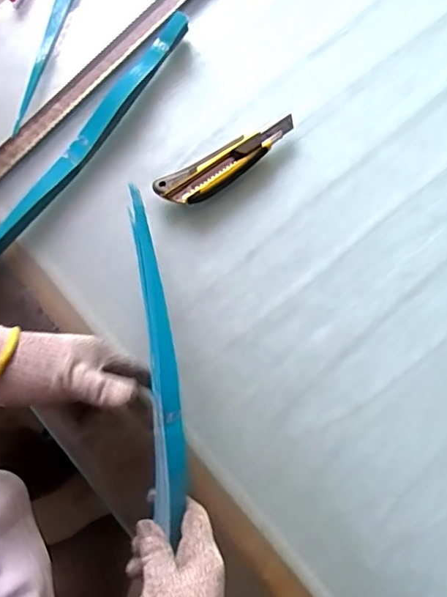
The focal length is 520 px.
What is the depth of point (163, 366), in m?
0.426
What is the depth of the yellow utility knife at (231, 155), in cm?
54.5
